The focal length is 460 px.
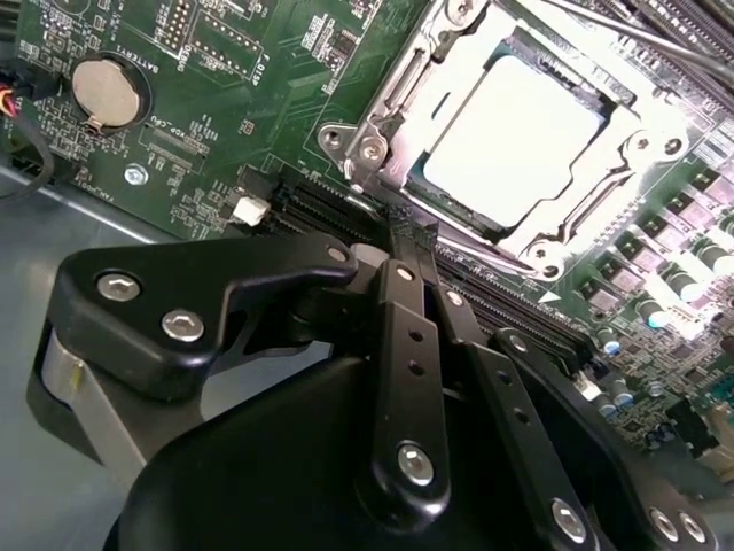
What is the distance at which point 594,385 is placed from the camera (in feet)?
0.588

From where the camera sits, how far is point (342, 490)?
62 mm

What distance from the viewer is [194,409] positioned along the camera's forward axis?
7.2cm

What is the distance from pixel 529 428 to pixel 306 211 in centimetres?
10.4

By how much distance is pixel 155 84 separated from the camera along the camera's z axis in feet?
0.461

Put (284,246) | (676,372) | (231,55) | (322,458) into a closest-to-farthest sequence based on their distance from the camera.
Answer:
1. (322,458)
2. (284,246)
3. (231,55)
4. (676,372)

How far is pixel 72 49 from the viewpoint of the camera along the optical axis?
0.446 ft

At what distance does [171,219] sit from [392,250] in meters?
0.085

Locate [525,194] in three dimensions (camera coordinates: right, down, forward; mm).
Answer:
(52, -25, 147)

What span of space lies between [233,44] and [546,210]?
0.364 feet

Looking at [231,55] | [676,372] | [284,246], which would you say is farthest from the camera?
[676,372]

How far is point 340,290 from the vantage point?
109 mm

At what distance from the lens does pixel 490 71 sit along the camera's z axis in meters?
0.128

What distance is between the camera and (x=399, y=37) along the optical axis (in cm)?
13.1

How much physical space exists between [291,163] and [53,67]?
78mm

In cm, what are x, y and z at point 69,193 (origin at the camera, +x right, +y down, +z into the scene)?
(-10.3, -2.8, 15.6)

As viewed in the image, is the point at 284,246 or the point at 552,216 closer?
the point at 284,246

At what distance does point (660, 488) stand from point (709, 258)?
0.358ft

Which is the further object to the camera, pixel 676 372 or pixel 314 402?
pixel 676 372

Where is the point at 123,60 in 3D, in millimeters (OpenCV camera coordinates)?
(-73, -64, 136)

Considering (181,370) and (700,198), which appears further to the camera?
(700,198)

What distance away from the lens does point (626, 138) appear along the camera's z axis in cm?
13.8

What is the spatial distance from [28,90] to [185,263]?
95 mm
